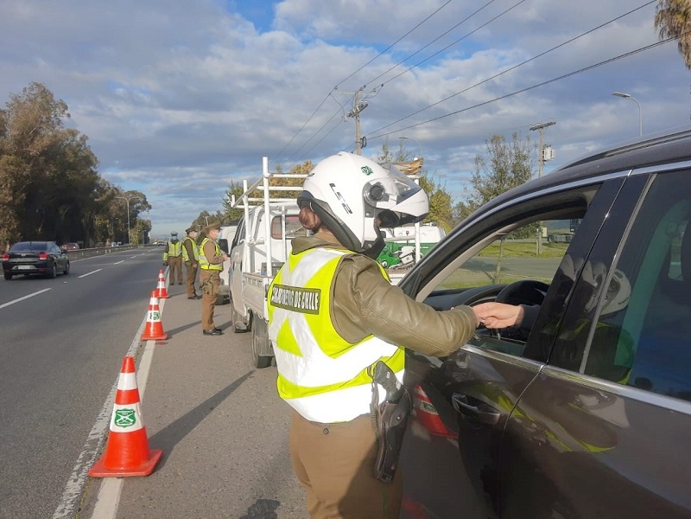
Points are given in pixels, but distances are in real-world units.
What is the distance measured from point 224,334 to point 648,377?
9768 mm

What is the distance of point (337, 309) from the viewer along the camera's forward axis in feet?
6.69

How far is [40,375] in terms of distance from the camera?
770 cm

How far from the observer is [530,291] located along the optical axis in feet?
10.2

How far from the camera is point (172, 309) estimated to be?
570 inches

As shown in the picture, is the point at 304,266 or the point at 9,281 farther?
the point at 9,281

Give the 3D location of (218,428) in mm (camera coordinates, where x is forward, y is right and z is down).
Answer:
(5609, -1129, 1507)

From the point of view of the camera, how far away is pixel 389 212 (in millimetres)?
2307

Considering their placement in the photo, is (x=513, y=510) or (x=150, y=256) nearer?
(x=513, y=510)

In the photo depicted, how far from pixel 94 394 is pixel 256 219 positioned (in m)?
3.80

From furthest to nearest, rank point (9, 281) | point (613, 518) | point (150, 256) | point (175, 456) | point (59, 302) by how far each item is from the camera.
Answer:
point (150, 256)
point (9, 281)
point (59, 302)
point (175, 456)
point (613, 518)

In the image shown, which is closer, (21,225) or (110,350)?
(110,350)

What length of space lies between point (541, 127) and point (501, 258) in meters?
18.0

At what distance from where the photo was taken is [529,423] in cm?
180

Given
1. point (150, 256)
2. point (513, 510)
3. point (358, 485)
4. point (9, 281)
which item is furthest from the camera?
point (150, 256)

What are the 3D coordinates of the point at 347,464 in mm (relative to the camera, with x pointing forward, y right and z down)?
(2125, 7, 690)

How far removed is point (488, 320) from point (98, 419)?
184 inches

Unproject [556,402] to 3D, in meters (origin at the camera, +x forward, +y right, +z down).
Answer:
(1.72, 0.58, 0.39)

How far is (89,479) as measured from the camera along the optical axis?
4.45 m

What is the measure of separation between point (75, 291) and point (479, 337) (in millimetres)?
18834

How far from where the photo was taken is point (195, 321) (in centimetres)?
1239

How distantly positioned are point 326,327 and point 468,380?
0.55 m

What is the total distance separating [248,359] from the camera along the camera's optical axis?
8648 mm
